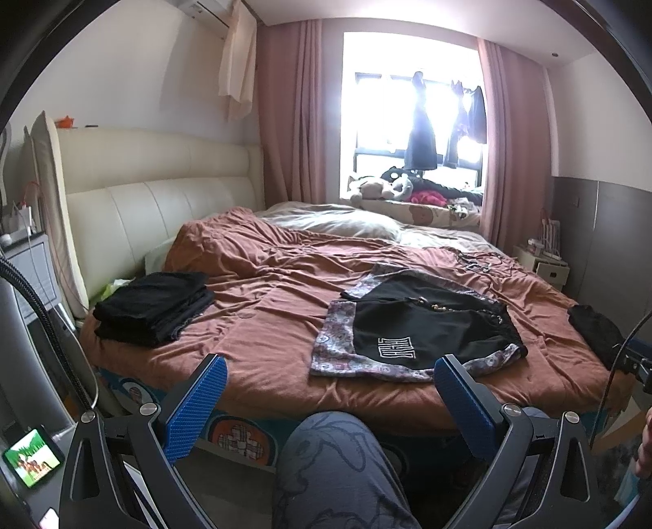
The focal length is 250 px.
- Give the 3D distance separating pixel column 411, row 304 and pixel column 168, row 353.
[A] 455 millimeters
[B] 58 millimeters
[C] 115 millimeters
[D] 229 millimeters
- [A]
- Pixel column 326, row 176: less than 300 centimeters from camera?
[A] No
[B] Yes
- [B]
